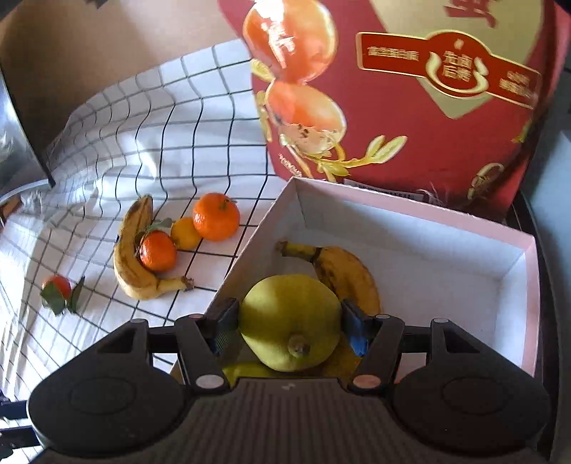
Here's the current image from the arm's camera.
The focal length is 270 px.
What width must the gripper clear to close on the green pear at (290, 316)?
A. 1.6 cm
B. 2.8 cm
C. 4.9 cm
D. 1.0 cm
C.
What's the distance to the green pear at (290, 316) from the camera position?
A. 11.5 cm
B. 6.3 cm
A.
